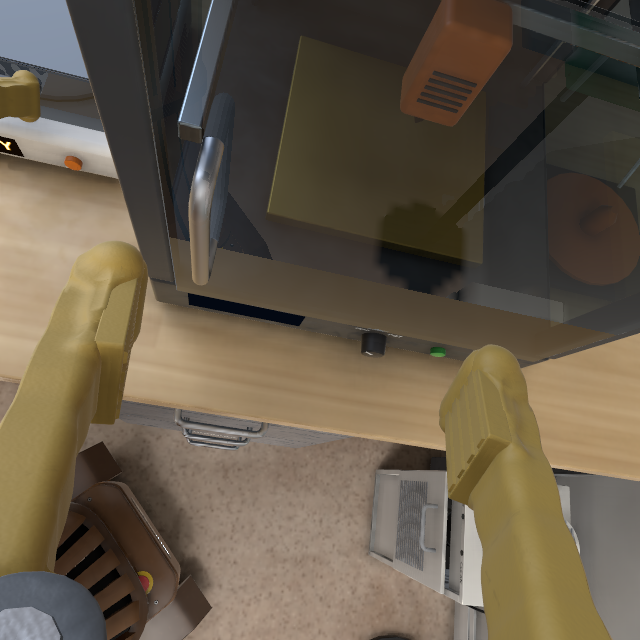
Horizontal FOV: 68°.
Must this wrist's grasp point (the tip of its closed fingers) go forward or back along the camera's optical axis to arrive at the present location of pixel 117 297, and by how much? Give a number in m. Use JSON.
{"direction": "back", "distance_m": 0.030}

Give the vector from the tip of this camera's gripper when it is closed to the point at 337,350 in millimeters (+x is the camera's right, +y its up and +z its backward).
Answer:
(23, -27, -375)

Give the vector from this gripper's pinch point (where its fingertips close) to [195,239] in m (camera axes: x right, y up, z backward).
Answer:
(-0.057, 0.045, -0.097)

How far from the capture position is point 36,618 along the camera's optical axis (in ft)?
0.161

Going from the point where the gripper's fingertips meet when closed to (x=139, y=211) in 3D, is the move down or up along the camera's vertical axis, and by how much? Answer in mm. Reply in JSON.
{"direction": "up", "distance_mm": 74}

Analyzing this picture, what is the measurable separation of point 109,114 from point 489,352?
0.198 meters

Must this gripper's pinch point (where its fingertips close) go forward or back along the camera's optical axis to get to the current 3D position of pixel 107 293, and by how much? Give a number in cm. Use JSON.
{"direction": "back", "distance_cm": 3.0}

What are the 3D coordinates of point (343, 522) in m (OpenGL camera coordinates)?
(0.063, -0.547, -1.287)

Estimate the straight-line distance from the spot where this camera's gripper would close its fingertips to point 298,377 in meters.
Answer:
0.361

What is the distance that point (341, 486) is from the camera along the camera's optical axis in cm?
131.4

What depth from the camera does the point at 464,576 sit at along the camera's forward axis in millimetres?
827

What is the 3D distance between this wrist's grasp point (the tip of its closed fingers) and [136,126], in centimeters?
15.6

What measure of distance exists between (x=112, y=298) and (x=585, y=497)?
1.075 metres

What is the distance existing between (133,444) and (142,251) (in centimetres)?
100.3

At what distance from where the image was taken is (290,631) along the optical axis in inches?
46.62

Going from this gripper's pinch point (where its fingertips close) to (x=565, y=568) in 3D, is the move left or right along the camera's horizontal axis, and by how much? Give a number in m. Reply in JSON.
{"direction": "right", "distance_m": 0.045}

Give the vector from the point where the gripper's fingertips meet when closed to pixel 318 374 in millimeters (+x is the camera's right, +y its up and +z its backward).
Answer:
(2, -51, -363)

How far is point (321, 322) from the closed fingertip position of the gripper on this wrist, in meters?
0.328

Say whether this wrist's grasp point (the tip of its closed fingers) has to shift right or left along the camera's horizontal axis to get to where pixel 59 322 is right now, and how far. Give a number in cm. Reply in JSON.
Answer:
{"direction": "left", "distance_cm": 4.8}

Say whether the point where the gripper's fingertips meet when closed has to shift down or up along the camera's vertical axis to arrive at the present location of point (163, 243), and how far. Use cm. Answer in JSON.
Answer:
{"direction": "up", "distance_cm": 6.0}
